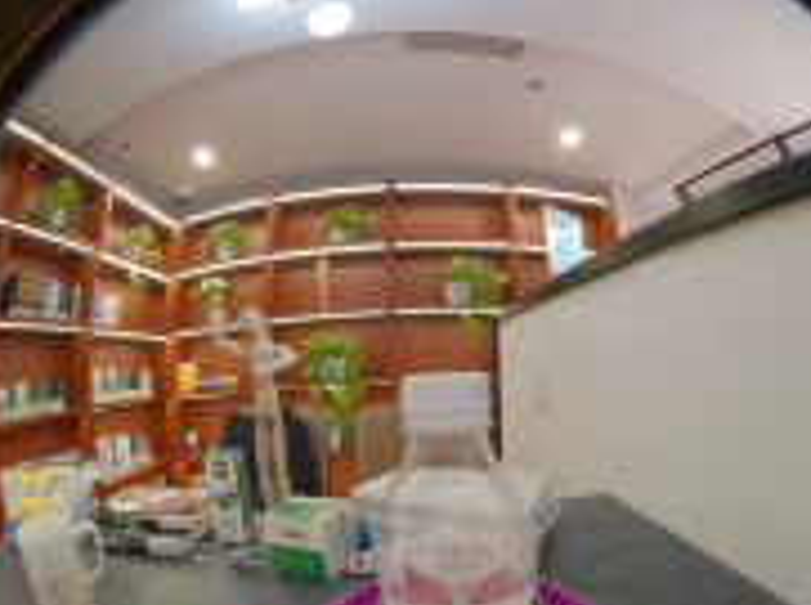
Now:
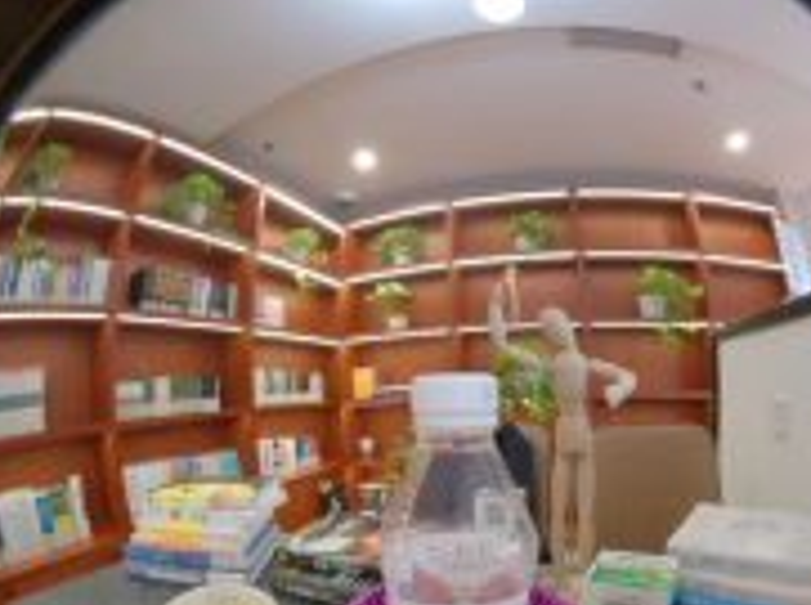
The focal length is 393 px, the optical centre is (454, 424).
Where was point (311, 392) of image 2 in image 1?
[141, 388]
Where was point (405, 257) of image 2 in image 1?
[228, 252]
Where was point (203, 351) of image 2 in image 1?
[53, 353]
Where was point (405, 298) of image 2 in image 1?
[225, 292]
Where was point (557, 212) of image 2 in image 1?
[374, 206]
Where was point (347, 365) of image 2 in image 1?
[172, 360]
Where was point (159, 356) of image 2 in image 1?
[20, 360]
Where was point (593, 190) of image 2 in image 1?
[411, 184]
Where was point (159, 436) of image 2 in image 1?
[20, 440]
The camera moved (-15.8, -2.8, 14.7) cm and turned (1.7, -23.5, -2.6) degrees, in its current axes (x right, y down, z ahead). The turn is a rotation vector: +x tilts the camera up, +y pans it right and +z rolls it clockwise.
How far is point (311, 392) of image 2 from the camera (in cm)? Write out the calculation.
Same point in image 1: (141, 388)
Lens distortion: too large to triangulate
Depth by eye ≈ 238.7 cm
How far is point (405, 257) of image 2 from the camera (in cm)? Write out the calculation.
Same point in image 1: (228, 252)
Lens distortion: too large to triangulate
Depth by eye ≈ 232.0 cm
